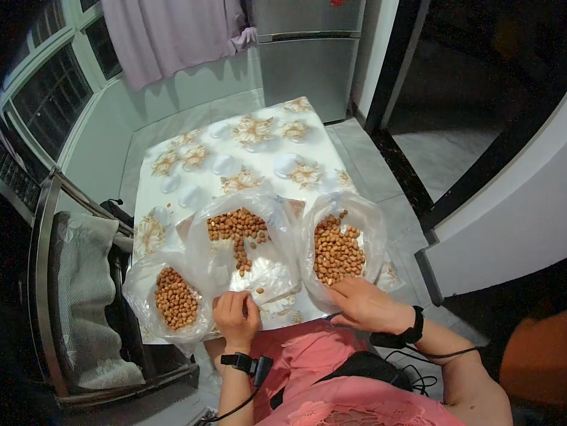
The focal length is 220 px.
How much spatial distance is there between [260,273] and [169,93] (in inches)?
71.22

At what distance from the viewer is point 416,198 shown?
41.86 inches

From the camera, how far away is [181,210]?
52.2 centimetres

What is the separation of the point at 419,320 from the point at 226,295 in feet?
1.12

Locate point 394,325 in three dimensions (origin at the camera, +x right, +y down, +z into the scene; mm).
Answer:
(168, 178, 273)

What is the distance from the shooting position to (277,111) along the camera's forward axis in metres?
0.65

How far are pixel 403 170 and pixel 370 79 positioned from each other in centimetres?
59.9

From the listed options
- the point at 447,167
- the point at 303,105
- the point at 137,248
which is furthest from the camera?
the point at 447,167

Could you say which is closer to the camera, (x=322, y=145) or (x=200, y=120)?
(x=322, y=145)

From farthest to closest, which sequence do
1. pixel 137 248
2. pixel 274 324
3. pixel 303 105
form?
pixel 303 105, pixel 137 248, pixel 274 324

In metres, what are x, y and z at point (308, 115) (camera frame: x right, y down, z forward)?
(0.074, -0.305, 0.632)

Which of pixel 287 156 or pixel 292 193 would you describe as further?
pixel 287 156

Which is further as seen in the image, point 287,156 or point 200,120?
point 200,120

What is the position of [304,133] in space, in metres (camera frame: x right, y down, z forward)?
(0.057, -0.233, 0.602)

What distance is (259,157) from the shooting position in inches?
22.50

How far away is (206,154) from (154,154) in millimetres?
219

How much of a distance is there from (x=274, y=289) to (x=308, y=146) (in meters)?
0.38

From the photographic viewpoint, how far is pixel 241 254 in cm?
45.7

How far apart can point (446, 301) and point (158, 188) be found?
1.22 metres

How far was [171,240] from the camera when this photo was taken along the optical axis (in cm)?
48.7

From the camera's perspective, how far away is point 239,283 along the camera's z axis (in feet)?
1.40

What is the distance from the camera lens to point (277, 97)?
113.4 centimetres

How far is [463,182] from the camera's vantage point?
69.5 centimetres
